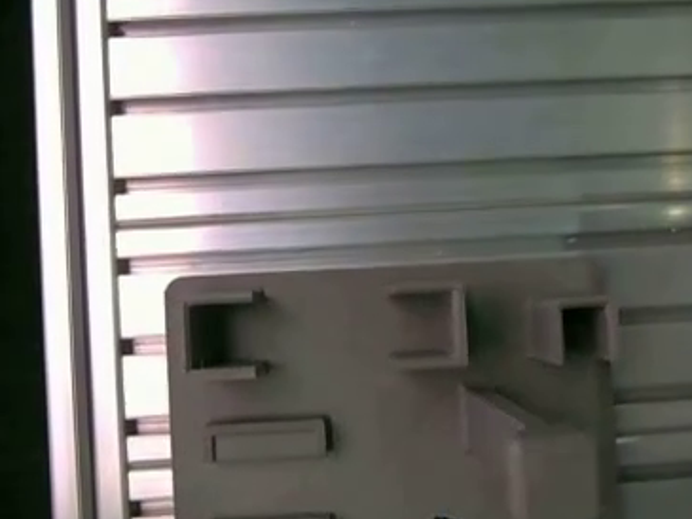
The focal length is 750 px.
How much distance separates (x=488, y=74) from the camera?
0.380 m

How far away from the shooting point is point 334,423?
0.364 metres

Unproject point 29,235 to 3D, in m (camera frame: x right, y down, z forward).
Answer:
(-0.492, -0.036, 1.182)

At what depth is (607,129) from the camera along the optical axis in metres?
0.379

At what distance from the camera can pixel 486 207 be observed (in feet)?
1.239

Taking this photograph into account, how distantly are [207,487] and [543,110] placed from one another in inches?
9.85

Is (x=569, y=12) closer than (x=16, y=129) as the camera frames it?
Yes

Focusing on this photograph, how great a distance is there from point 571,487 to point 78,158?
0.927ft

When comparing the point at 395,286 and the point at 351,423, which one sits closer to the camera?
the point at 395,286

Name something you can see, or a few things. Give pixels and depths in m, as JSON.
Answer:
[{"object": "edge rail", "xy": [71, 190], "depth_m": 0.378}, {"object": "grey moulded plate", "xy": [393, 377], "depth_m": 0.365}]

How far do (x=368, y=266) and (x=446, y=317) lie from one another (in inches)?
1.97

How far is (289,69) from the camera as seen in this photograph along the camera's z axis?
380 mm

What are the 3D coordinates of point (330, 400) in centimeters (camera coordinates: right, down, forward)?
(-0.7, 6.9, 36.5)

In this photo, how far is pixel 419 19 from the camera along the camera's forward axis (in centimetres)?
38.2

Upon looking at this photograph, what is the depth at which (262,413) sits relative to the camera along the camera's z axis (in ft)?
1.195

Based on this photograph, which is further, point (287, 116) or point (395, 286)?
point (287, 116)

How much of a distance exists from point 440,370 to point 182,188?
0.156 meters

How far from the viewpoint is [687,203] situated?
378mm
